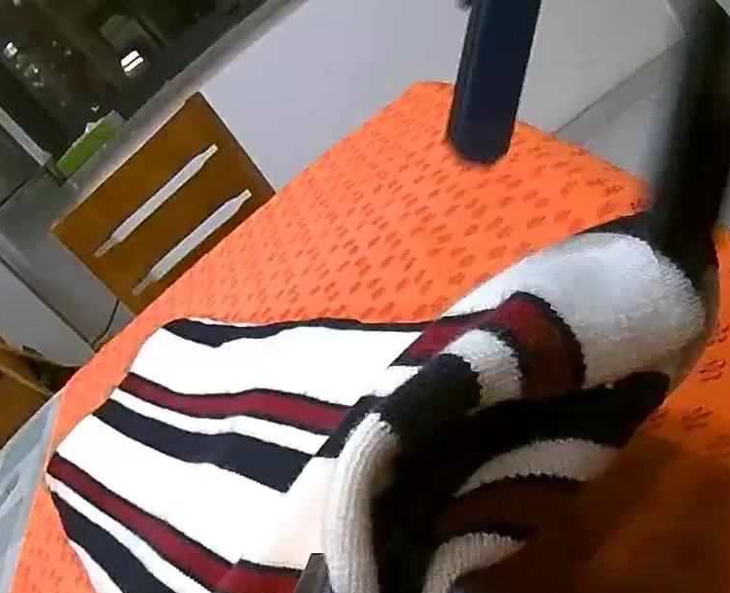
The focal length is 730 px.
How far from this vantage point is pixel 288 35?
6.443 ft

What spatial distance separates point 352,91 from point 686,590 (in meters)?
1.987

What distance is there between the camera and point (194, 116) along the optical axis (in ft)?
4.509

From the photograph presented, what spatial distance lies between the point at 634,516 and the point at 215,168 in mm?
1304

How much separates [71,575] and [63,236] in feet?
3.595

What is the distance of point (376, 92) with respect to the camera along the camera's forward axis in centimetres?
205.8

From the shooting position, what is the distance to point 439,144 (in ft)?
1.912

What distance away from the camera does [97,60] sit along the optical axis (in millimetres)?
1994

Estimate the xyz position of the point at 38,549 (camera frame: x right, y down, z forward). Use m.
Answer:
(-0.272, 0.200, 0.533)

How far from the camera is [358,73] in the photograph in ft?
6.653

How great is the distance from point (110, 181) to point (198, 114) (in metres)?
0.232

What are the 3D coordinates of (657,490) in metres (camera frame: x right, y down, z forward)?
(0.092, 0.059, 0.210)

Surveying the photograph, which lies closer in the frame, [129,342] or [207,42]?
[129,342]

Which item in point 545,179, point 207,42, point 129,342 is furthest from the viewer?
point 207,42

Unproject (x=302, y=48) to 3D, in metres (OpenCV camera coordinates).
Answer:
(-0.178, -0.704, 1.983)

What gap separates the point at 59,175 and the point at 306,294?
165.7cm

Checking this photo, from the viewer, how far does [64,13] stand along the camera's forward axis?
193.0cm

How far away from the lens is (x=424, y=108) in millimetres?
684

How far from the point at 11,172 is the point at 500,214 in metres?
1.625

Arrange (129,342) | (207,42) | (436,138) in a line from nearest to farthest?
(436,138) < (129,342) < (207,42)

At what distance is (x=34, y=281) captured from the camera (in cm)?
150.1

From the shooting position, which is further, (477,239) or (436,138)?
(436,138)
